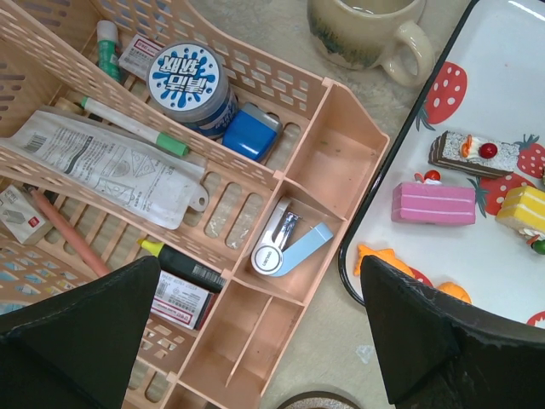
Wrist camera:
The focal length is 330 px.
- How far is it, along the gripper's heading, from the fingertips to the peach organiser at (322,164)?
- 6.7 in
- Which way to the peach organiser from the tool tip, left or right?
- right
- Looking at the gripper, is the yellow cake at (521,213) off to its left or its right?
- right
